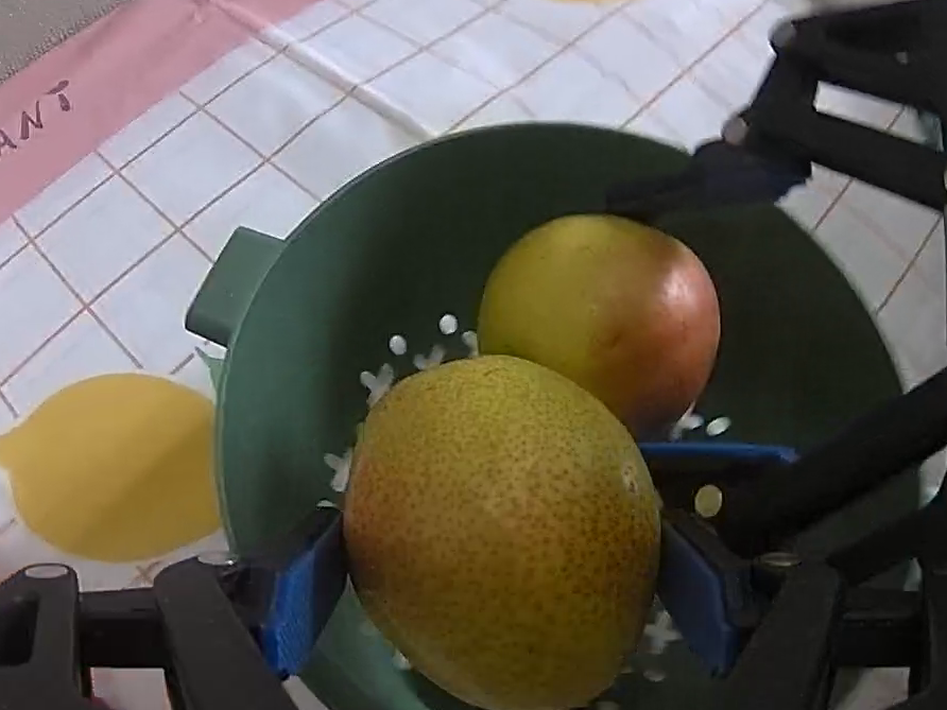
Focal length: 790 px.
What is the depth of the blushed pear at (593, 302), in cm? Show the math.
Actual size ≈ 6.7 cm
Edge pixels: (503, 253), (713, 369)
Apparent size = √((713 − 503)² + (369 − 253)²) = 240 px
Depth = focal length × actual size / apparent size = 790 × 6.7 / 240 = 22.1 cm
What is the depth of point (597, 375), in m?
0.200
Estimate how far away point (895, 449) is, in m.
0.139
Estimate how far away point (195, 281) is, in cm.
29.6
